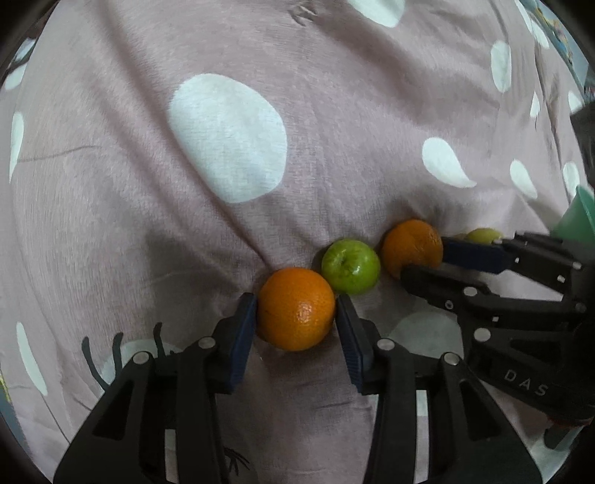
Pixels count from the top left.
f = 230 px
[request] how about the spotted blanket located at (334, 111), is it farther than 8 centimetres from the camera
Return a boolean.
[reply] True
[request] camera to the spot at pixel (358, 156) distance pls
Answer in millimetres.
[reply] Estimated at 139 millimetres.
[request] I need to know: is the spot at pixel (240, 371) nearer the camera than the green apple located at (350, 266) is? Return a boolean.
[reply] True
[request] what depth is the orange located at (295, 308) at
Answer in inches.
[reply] The orange located at (295, 308) sits about 4 inches away.
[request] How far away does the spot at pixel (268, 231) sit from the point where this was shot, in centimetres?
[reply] Looks like 12 centimetres.
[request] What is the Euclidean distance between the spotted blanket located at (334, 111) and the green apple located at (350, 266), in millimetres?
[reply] That's roughly 104 millimetres.
